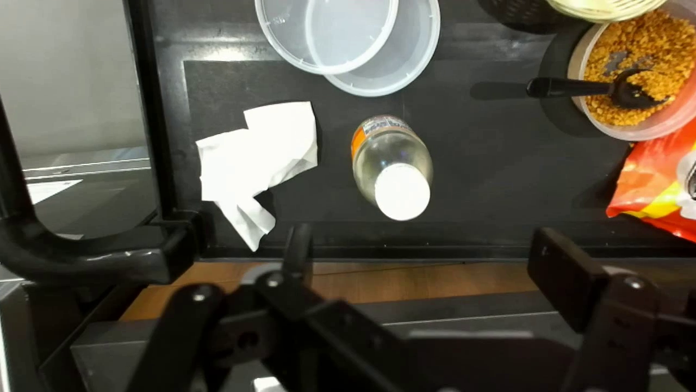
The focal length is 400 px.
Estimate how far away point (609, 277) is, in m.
0.122
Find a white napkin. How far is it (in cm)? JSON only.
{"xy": [254, 157], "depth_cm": 38.2}
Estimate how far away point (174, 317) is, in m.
0.097
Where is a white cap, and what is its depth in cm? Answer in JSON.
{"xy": [402, 188], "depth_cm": 25.1}
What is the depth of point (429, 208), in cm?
41.7
